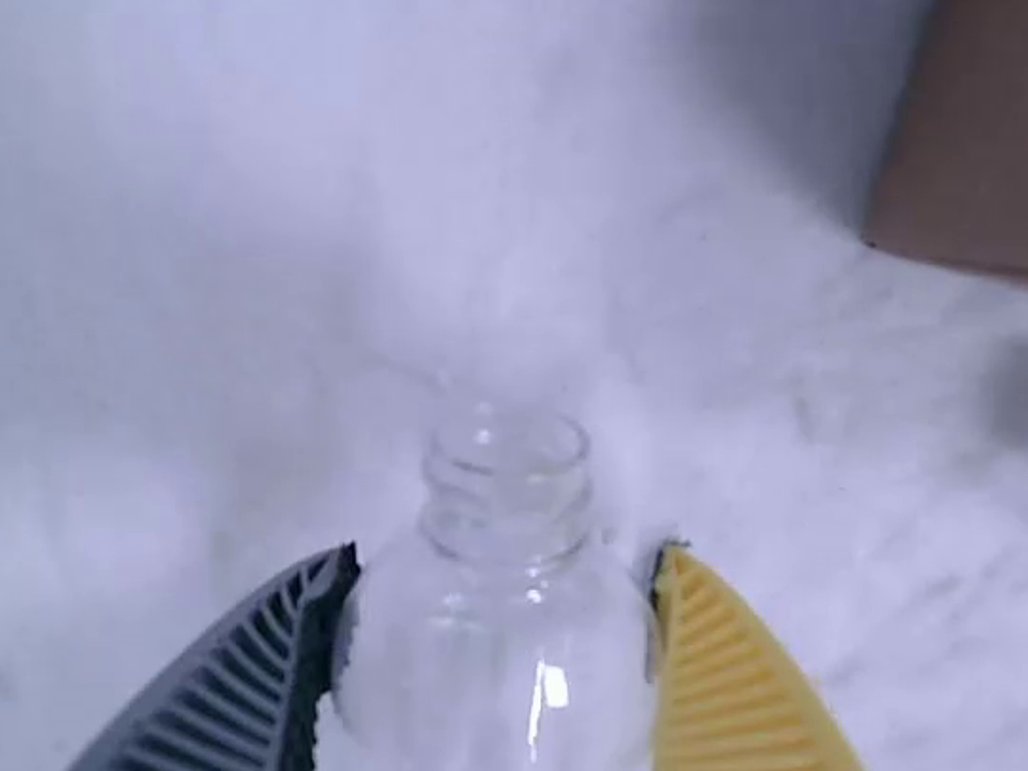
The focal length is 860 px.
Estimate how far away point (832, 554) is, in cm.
14.7
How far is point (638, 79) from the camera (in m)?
0.126
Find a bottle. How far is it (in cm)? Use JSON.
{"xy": [497, 648], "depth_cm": 11.3}
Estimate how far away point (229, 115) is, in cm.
12.6
